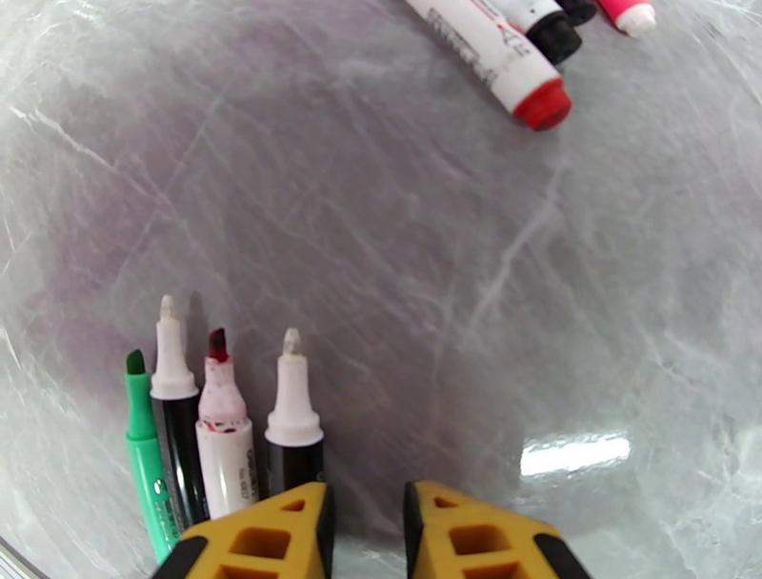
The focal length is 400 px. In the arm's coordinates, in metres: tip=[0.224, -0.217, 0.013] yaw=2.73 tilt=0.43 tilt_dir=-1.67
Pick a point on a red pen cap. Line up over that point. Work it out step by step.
Red pen cap: at (546, 107)
Spot straight below the gripper: (386, 477)
Offset right in the picture ≈ 0.037 m
Offset up in the picture ≈ 0.093 m
Picture right, in the arm's axes = (cos(yaw), sin(yaw)) = (cos(2.73), sin(2.73)) = (-0.916, 0.400)
Picture up, in the arm's axes = (-sin(yaw), cos(yaw)) = (-0.400, -0.916)
Move = offset right · picture right + offset up · picture up = 0.037 · (-0.916, 0.400) + 0.093 · (-0.400, -0.916) = (-0.071, -0.070) m
Target = tip + move = (0.224, -0.217) + (-0.071, -0.070) = (0.153, -0.287) m
Length of the move = √((-0.071)² + (-0.070)²) = 0.100 m
Already lined up (within 0.02 m)? 0.100 ≥ 0.02, so no
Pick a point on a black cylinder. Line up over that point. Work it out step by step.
Black cylinder: at (553, 37)
Spot straight below the gripper: (386, 477)
Offset right in the picture ≈ 0.042 m
Offset up in the picture ≈ 0.113 m
Picture right, in the arm's axes = (cos(yaw), sin(yaw)) = (cos(2.73), sin(2.73)) = (-0.916, 0.400)
Picture up, in the arm's axes = (-sin(yaw), cos(yaw)) = (-0.400, -0.916)
Move = offset right · picture right + offset up · picture up = 0.042 · (-0.916, 0.400) + 0.113 · (-0.400, -0.916) = (-0.084, -0.087) m
Target = tip + move = (0.224, -0.217) + (-0.084, -0.087) = (0.140, -0.304) m
Length of the move = √((-0.084)² + (-0.087)²) = 0.121 m
Already lined up (within 0.02 m)? 0.121 ≥ 0.02, so no
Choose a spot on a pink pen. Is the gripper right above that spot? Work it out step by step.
Pink pen: at (633, 16)
Spot straight below the gripper: (386, 477)
Offset right in the picture ≈ 0.071 m
Offset up in the picture ≈ 0.129 m
Picture right, in the arm's axes = (cos(yaw), sin(yaw)) = (cos(2.73), sin(2.73)) = (-0.916, 0.400)
Picture up, in the arm's axes = (-sin(yaw), cos(yaw)) = (-0.400, -0.916)
Move = offset right · picture right + offset up · picture up = 0.071 · (-0.916, 0.400) + 0.129 · (-0.400, -0.916) = (-0.117, -0.090) m
Target = tip + move = (0.224, -0.217) + (-0.117, -0.090) = (0.107, -0.307) m
Length of the move = √((-0.117)² + (-0.090)²) = 0.148 m
Lined up (within 0.02 m)? 0.148 ≥ 0.02, so no
